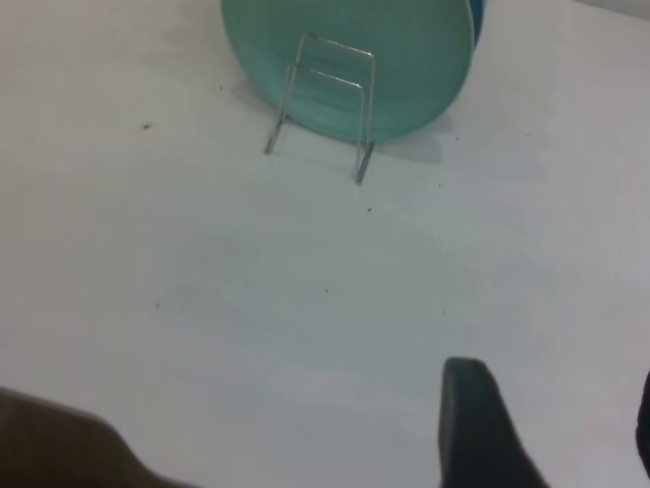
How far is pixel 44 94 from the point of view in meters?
0.547

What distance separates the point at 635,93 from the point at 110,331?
21.75 inches

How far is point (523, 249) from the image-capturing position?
0.521 metres

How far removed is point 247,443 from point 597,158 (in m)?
0.412

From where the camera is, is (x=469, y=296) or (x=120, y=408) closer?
(x=120, y=408)

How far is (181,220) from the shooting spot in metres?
0.498

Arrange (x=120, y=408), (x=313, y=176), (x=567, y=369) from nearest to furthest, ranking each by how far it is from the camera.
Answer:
(x=120, y=408)
(x=567, y=369)
(x=313, y=176)

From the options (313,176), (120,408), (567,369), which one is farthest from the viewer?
(313,176)

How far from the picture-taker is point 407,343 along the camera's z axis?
1.530 feet

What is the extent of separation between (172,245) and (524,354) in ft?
0.932

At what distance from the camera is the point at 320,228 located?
509 mm

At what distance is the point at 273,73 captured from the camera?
53.3 centimetres

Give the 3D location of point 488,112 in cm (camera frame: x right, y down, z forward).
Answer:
(16.2, -13.1, 59.8)

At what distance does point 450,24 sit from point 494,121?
155 mm

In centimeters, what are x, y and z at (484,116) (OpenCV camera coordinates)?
(15.8, -12.7, 59.4)

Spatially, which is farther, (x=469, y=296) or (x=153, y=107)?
(x=153, y=107)

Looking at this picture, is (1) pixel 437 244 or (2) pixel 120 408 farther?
(1) pixel 437 244

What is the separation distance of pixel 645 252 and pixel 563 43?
0.840ft

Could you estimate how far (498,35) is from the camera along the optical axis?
656mm

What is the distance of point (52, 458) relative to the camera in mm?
399

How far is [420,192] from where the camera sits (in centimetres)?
54.0

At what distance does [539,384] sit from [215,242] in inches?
10.60

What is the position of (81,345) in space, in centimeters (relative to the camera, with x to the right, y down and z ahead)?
(-16.7, 6.8, 43.7)
